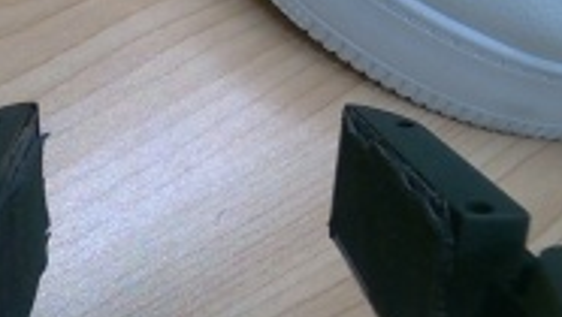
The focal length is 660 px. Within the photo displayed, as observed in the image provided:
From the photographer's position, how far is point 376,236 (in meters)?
0.102

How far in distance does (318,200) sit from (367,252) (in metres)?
0.076

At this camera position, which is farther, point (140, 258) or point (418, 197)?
point (140, 258)

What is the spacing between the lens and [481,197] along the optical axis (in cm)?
8.7

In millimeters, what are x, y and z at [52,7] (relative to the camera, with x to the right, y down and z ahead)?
(-64, -43, 176)

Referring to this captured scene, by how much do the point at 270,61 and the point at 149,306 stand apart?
0.086 m

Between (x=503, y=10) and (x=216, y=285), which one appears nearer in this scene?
(x=216, y=285)

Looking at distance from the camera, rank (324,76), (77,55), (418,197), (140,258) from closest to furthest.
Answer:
(418,197), (140,258), (77,55), (324,76)

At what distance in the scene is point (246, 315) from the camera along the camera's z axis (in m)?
0.156

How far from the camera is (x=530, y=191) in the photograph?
215 mm

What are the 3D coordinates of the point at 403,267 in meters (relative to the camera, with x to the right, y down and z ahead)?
(0.016, 0.015, 0.094)

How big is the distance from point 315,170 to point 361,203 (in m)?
0.080

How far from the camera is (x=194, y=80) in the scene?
184mm

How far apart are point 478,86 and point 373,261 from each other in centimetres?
11.5

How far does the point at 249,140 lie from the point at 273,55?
3.3cm

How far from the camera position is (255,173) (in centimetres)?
17.7

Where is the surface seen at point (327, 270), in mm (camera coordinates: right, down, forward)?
(11, 28, 172)

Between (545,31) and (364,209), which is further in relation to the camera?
(545,31)

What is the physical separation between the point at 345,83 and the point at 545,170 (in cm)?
6.9

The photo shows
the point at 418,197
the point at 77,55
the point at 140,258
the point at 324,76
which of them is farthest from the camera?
the point at 324,76

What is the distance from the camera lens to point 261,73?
19.6cm

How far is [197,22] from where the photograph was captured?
19.5cm

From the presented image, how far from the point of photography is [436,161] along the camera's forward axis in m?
0.096
